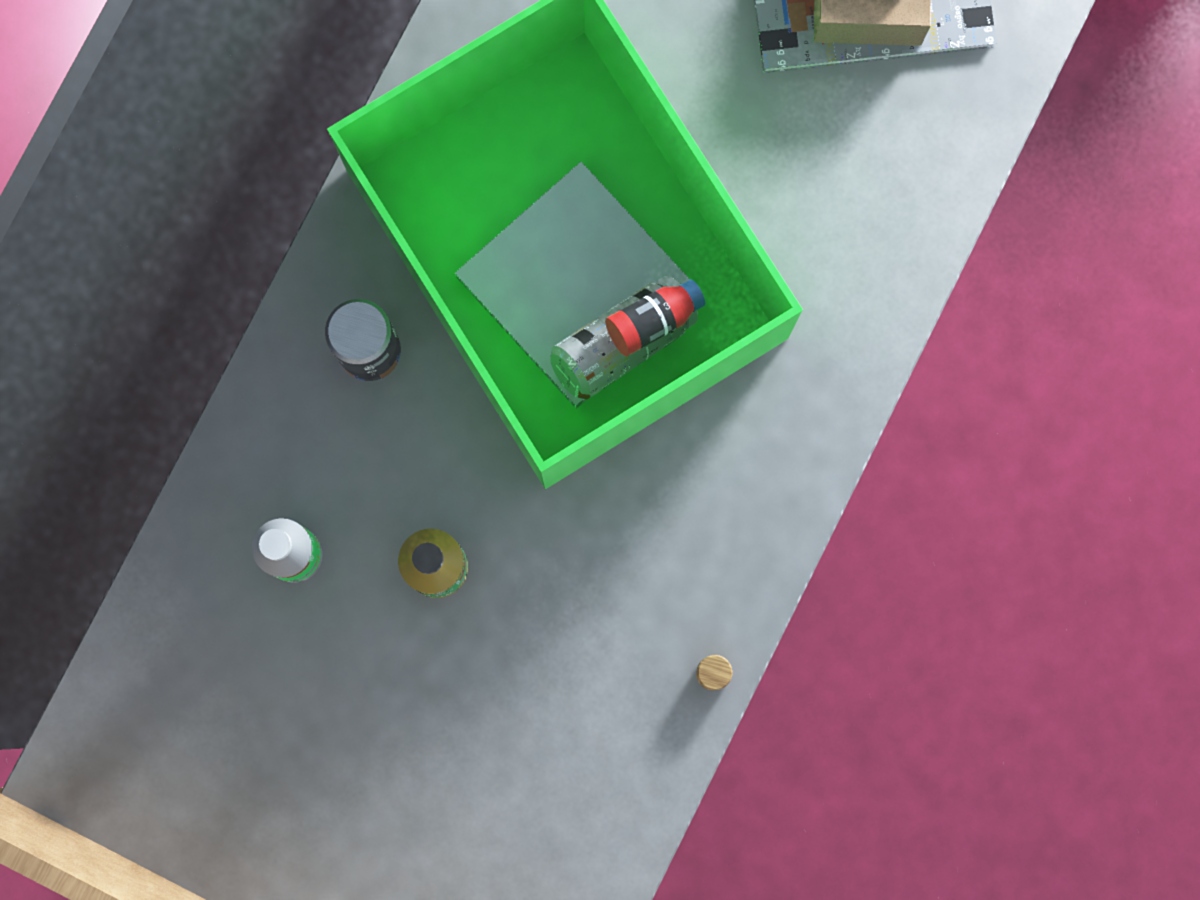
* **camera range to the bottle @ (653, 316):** 2.22 m
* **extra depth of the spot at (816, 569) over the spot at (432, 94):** 0.96 m
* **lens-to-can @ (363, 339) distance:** 2.23 m
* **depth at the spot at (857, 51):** 2.38 m
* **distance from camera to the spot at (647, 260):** 2.34 m
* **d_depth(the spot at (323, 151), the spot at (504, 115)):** 0.49 m
